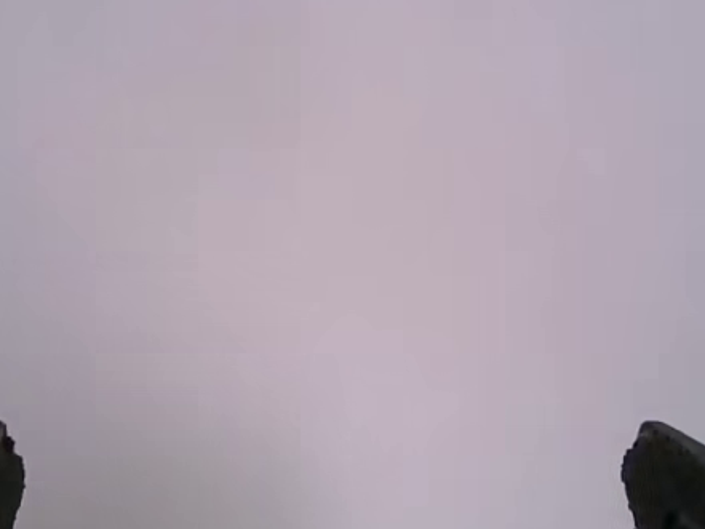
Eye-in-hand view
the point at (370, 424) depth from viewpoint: 0.248 m
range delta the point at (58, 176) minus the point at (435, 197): -0.038 m
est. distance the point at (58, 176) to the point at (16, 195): 0.017 m
